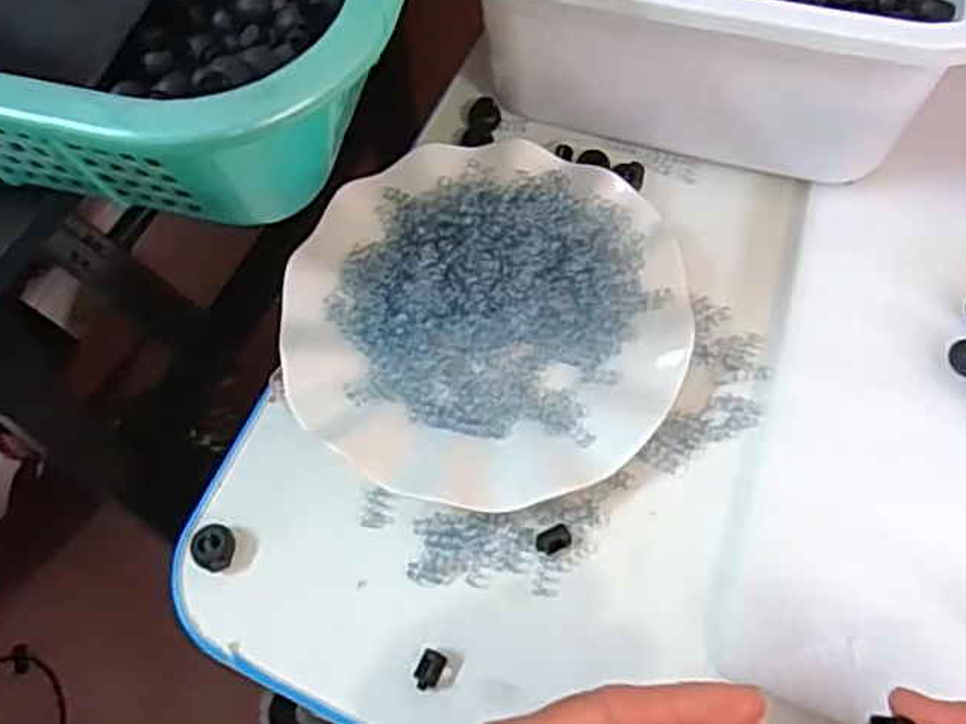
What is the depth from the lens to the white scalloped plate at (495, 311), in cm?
39.9
